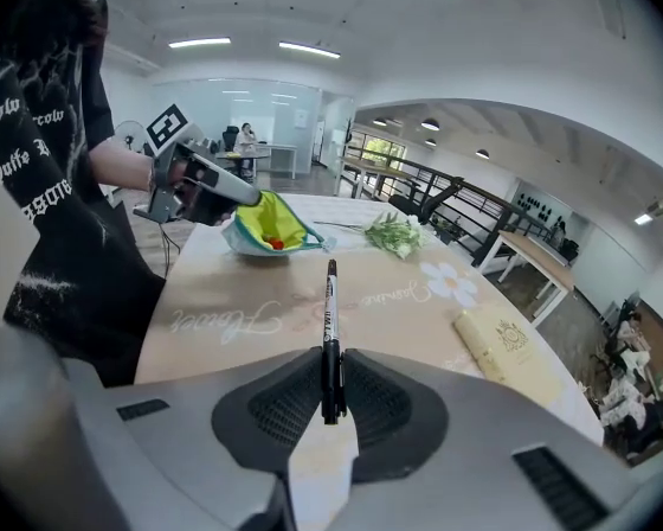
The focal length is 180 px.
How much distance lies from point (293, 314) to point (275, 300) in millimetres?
39

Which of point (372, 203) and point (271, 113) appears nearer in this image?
point (372, 203)

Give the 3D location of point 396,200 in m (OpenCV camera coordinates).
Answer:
(0.909, -0.907, 2.350)

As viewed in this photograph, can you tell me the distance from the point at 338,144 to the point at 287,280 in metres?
5.591

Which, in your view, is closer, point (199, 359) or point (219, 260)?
point (199, 359)

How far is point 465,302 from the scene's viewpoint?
35.5 cm

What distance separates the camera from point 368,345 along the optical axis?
0.793 feet

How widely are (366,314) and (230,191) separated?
0.880ft

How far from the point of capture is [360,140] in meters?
4.700

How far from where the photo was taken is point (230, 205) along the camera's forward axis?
224 mm

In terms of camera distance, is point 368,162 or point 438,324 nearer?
point 438,324

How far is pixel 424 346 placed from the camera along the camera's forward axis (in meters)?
0.252

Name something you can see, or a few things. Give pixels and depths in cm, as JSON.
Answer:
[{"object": "pen", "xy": [332, 331], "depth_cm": 12.8}, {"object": "pouch", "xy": [266, 225], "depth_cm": 24.9}]

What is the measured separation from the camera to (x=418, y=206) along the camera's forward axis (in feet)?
7.375

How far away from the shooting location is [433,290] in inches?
14.56

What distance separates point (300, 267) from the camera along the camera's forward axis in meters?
0.351

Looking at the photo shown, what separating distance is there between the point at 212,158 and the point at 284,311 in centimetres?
25.8

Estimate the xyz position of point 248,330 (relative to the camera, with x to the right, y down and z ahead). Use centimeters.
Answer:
(-11.4, 8.9, 22.6)
